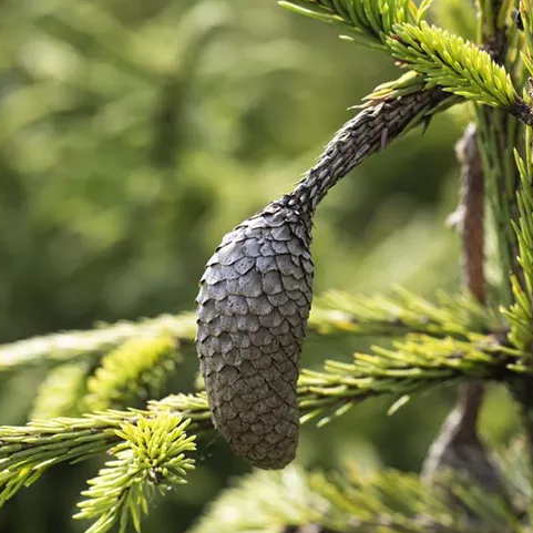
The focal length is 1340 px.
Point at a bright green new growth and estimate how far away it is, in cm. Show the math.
Position in the image: (453, 64)
Endpoints: (395, 32), (519, 100)
Size in pixels = √((519 - 395)² + (100 - 32)²) = 141 px
Real size ≈ 3.4 cm
Distance = focal length · real size / size in pixels = 1340 · 3.4 / 141 = 32.3 cm
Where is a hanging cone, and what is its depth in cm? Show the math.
Position in the image: (277, 294)
Endpoints: (221, 433), (377, 104)
Size in pixels = √((377 - 221)² + (433 - 104)²) = 364 px
Real size ≈ 8.8 cm
Distance = focal length · real size / size in pixels = 1340 · 8.8 / 364 = 32.4 cm
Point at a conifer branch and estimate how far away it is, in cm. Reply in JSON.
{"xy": [182, 329], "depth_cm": 43.0}
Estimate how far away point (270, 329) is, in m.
0.319
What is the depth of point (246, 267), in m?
0.321
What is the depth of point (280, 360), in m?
0.323
